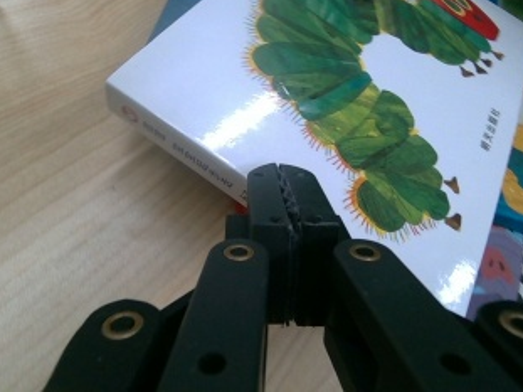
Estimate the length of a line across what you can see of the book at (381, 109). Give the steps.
True size ≈ 12.9 cm
Endpoints: (190, 12), (503, 172)
Apparent size = √((503 − 190)² + (172 − 12)²) = 352 px
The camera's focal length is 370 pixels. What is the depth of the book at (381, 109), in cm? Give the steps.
Depth = focal length × true size / apparent size = 370 × 12.9 / 352 = 13.6 cm
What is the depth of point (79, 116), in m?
0.151
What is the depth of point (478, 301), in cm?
12.9
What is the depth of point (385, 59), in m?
0.153
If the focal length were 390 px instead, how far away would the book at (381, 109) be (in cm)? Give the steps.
Depth = focal length × true size / apparent size = 390 × 12.9 / 352 = 14.3 cm
